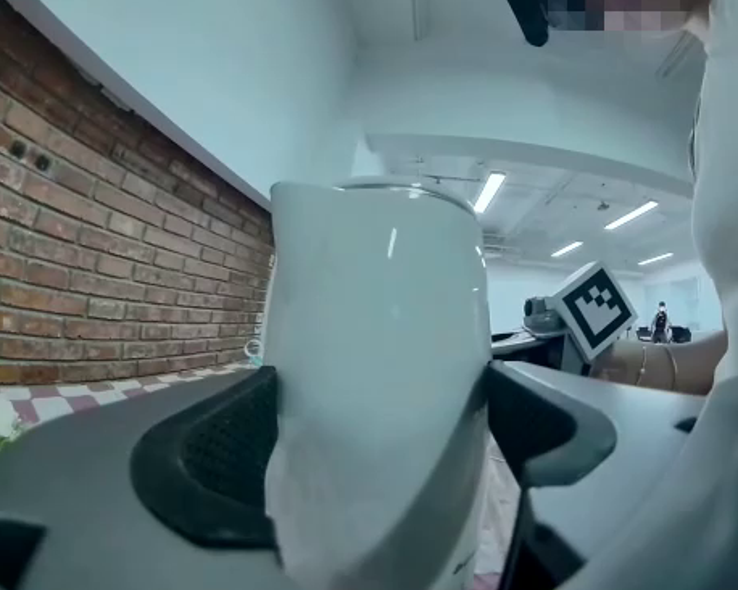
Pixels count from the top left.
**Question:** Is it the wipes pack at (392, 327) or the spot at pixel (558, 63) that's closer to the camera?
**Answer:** Wipes pack not visible

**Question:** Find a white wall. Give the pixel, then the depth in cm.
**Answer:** (255, 50), 57.4 cm

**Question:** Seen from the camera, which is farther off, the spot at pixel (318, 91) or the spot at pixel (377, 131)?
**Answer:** The spot at pixel (377, 131)

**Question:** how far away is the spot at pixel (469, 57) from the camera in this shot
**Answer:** Approximately 119.3 cm

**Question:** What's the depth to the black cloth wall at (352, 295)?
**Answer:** Not found

